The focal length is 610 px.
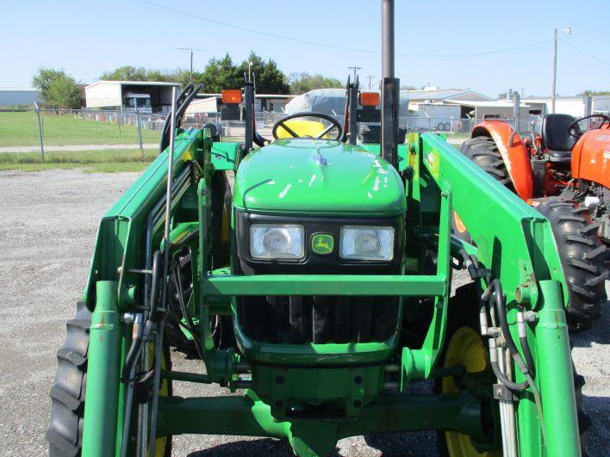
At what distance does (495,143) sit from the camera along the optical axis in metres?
6.95

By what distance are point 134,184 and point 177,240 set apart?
33 cm

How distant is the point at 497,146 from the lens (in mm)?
6898

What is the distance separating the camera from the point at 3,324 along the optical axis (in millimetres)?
4874

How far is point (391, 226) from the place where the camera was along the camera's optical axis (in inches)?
91.1

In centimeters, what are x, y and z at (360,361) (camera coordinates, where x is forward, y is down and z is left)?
(233, 51, -21)

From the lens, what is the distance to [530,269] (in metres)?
2.06

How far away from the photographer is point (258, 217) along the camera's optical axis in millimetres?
2293

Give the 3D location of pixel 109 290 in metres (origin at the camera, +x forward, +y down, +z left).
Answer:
(2.02, 0.21, 0.65)

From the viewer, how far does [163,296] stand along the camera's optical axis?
2.17 m

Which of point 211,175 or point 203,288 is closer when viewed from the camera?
point 203,288

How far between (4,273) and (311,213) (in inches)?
199

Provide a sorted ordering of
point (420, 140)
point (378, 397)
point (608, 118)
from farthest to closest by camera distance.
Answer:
point (608, 118), point (420, 140), point (378, 397)

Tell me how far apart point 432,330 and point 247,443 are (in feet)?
4.66

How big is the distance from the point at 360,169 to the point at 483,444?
1.23 metres

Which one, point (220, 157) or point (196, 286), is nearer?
point (196, 286)

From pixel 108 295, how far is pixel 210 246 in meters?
1.14

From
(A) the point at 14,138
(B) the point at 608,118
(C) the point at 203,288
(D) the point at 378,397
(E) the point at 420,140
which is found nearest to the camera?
(C) the point at 203,288

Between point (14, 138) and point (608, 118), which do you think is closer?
point (608, 118)

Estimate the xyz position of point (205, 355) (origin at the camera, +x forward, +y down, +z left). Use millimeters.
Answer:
(2360, 492, 384)

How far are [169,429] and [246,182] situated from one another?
1.04 metres

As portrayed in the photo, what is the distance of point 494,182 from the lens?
101 inches

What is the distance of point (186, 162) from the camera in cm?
324
